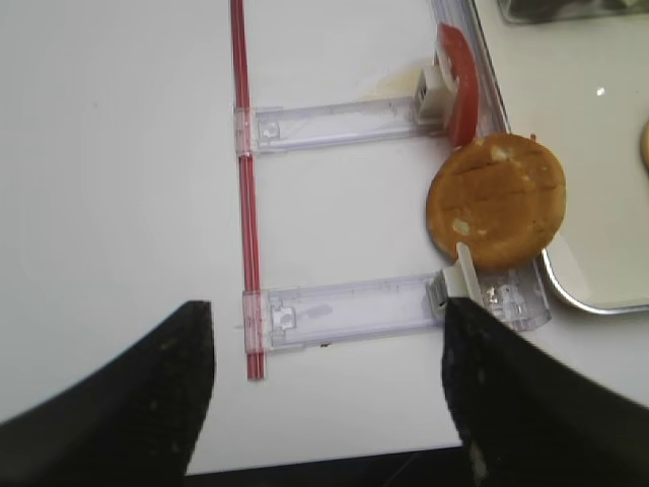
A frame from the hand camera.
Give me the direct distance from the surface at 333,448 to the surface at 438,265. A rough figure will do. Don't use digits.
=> Thirteen centimetres.
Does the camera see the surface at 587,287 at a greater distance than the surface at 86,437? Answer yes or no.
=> Yes.
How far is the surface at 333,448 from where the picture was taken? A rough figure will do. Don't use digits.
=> Twenty-nine centimetres.
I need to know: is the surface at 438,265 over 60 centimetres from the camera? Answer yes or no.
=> No.
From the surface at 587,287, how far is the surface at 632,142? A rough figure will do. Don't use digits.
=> Twelve centimetres.
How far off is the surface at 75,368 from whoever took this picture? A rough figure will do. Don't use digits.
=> Thirty-one centimetres.
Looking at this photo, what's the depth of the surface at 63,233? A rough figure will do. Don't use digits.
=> Thirty-five centimetres.
